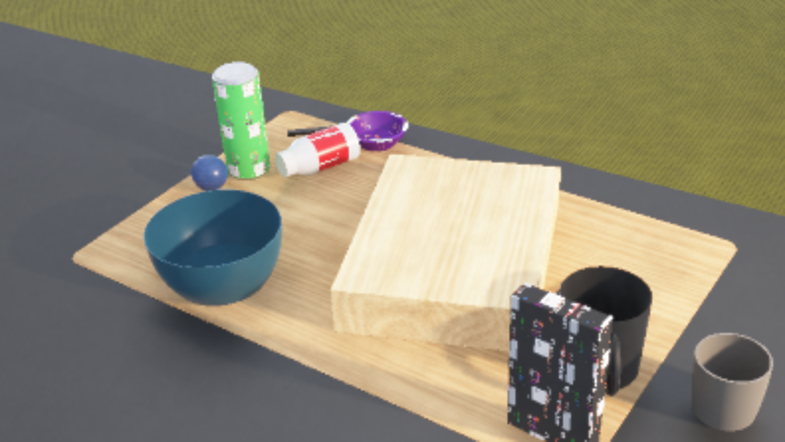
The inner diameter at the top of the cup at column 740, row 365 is 6cm.
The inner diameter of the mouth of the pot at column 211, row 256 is 14cm.
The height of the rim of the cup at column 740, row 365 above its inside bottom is 6cm.
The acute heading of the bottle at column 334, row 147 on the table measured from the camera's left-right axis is 33 deg.
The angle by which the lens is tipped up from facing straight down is 56 deg.
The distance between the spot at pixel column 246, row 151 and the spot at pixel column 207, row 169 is 5cm.
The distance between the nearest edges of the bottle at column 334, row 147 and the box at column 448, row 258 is 8cm.
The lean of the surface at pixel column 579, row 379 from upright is 0 deg.
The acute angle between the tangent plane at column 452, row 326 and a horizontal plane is 90 deg.
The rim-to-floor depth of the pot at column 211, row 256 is 6cm.
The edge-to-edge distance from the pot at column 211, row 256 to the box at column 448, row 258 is 7cm.
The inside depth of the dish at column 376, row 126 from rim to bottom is 2cm.
